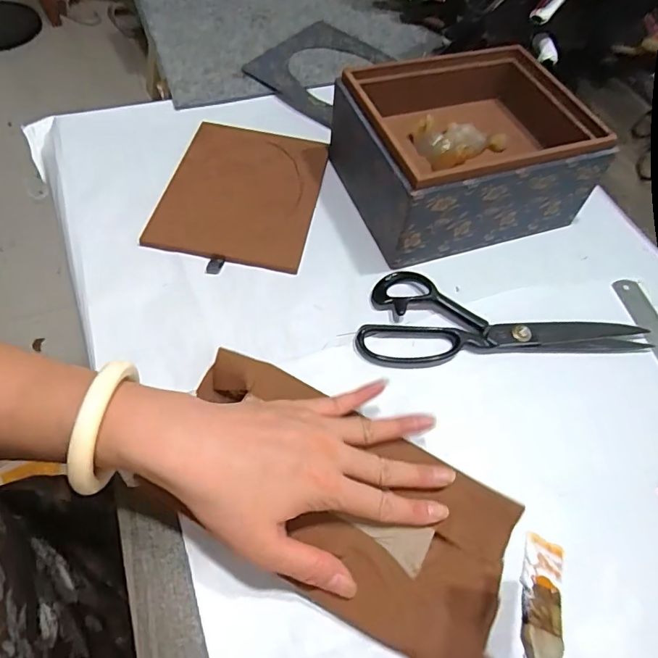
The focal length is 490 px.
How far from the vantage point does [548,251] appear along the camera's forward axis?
1.634 feet

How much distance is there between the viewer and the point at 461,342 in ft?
1.385

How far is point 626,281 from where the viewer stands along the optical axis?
1.568 feet

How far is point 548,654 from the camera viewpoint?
0.759ft

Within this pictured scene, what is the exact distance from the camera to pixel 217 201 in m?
0.503

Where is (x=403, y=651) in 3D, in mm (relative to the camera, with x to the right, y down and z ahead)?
(46, 199, 301)

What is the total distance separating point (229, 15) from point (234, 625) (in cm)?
70.8

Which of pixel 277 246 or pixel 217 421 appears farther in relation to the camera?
pixel 277 246

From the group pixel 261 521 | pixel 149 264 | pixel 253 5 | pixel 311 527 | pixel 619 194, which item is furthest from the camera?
pixel 253 5

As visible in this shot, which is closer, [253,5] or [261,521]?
[261,521]

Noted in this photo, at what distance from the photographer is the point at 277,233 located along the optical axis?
0.485 metres

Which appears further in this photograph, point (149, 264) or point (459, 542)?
point (149, 264)

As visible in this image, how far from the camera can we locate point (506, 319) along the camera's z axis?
1.448 ft

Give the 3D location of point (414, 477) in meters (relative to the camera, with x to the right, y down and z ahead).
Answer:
(0.059, 0.102, 0.333)

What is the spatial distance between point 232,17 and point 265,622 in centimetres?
70.8

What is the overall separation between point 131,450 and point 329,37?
635 millimetres

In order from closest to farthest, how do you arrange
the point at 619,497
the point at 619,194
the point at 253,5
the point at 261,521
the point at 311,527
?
the point at 261,521
the point at 311,527
the point at 619,497
the point at 619,194
the point at 253,5

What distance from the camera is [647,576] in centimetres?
33.7

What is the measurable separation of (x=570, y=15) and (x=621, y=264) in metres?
0.321

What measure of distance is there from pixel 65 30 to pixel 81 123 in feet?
6.712

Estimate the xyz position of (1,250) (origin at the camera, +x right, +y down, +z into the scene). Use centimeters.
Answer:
(-93.6, -22.4, 138.7)

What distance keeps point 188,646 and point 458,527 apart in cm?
18.7

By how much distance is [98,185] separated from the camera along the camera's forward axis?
505 mm
